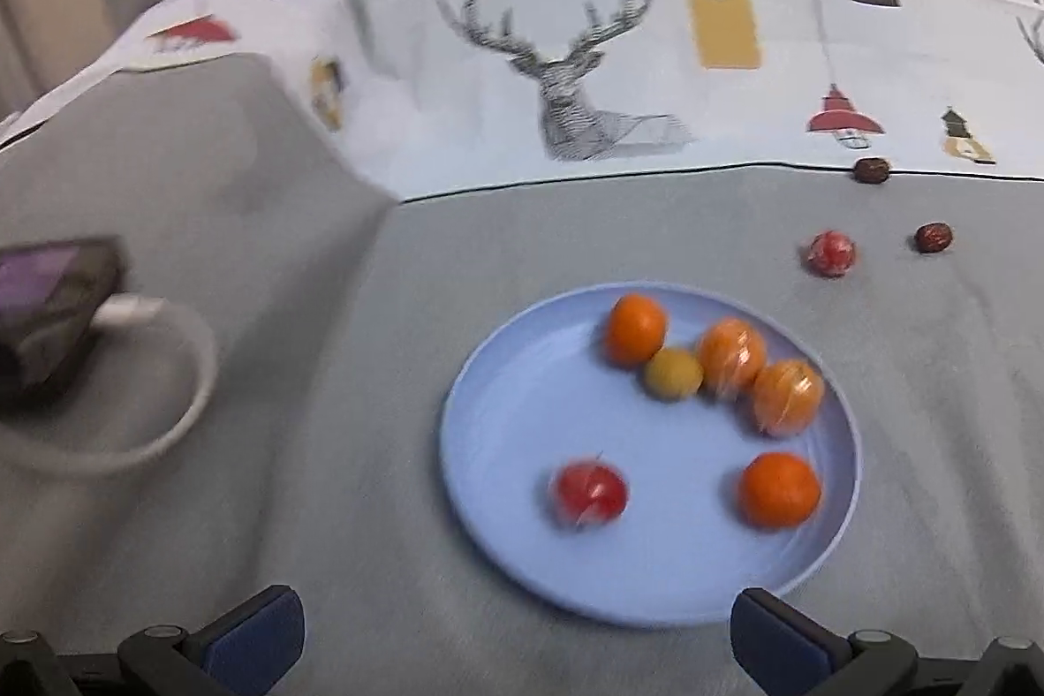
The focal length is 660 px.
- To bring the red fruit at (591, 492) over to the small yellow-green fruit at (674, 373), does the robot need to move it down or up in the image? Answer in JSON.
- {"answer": "up"}
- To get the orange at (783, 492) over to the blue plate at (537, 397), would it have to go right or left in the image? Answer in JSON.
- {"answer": "left"}
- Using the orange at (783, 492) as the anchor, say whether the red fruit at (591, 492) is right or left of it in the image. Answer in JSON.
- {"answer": "left"}
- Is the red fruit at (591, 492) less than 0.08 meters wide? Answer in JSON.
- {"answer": true}
